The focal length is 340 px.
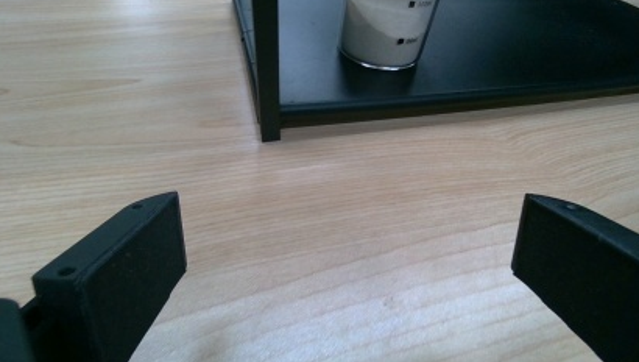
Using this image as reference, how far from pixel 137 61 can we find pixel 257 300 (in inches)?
7.57

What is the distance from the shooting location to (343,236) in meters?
0.14

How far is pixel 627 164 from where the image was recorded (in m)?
0.19

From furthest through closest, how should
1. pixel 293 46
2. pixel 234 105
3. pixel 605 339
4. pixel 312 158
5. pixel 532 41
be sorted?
1. pixel 532 41
2. pixel 293 46
3. pixel 234 105
4. pixel 312 158
5. pixel 605 339

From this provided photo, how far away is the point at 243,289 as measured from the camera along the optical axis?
124mm

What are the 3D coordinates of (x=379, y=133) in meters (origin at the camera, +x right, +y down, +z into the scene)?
(0.034, -0.027, 0.191)

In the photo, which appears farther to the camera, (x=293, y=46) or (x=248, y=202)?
(x=293, y=46)

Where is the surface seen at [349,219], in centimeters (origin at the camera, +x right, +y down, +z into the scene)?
(1.3, 1.7, 14.9)

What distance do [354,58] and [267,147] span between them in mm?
91

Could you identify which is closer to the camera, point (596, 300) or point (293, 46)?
point (596, 300)

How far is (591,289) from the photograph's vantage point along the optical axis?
7.1 centimetres

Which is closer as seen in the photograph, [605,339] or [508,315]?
[605,339]

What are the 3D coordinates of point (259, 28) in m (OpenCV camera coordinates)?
(-0.024, -0.061, 0.135)

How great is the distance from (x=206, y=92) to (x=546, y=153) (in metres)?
0.20

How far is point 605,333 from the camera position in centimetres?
6.8

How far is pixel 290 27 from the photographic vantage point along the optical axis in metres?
0.25

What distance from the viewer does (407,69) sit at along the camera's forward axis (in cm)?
21.8

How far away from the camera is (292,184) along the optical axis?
0.16m

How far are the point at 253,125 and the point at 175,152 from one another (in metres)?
0.04

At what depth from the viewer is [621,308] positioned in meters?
0.07

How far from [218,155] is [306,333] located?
0.10 meters

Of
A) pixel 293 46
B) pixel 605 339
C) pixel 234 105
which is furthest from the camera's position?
pixel 293 46

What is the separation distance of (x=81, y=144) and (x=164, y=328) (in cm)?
11.3
